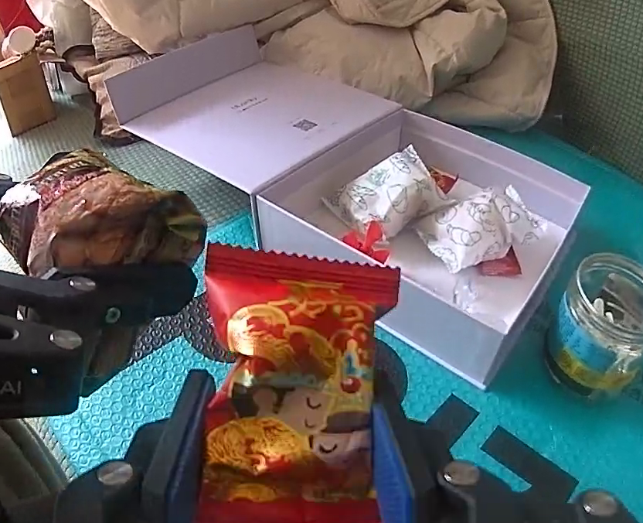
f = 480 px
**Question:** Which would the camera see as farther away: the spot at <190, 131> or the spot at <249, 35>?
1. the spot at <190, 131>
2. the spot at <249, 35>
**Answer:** 2

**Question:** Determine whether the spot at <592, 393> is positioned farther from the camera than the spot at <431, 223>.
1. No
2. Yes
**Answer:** 1

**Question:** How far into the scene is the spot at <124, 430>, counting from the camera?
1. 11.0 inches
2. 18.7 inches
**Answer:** 1

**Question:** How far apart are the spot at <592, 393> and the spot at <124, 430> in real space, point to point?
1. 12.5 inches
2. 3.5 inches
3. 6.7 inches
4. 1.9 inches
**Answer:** 1

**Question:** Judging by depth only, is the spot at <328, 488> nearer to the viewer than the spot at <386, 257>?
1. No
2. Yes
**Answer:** 2

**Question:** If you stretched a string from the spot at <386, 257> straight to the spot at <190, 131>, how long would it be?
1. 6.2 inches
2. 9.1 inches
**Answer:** 2

